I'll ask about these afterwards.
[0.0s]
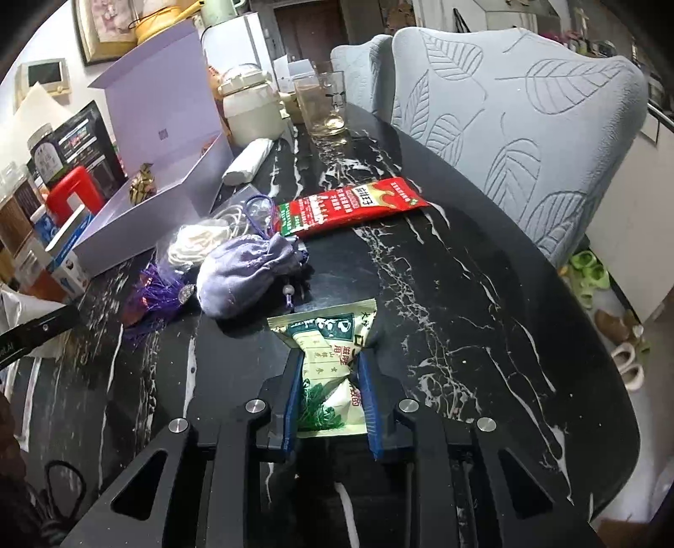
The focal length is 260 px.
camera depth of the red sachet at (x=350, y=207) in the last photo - 206 mm
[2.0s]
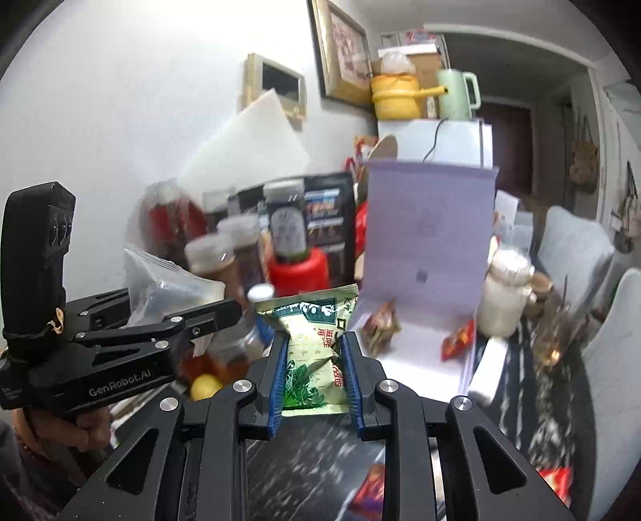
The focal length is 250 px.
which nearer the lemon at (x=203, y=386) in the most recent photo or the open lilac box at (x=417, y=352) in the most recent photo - the lemon
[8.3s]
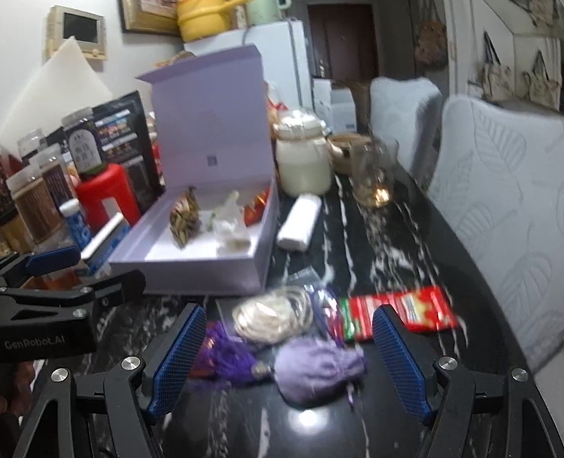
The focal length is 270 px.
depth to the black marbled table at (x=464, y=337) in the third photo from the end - 128 mm
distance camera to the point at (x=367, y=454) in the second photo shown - 233 mm
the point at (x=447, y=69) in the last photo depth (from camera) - 1536 mm
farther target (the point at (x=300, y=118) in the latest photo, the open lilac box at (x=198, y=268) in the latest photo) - the point at (x=300, y=118) in the latest photo
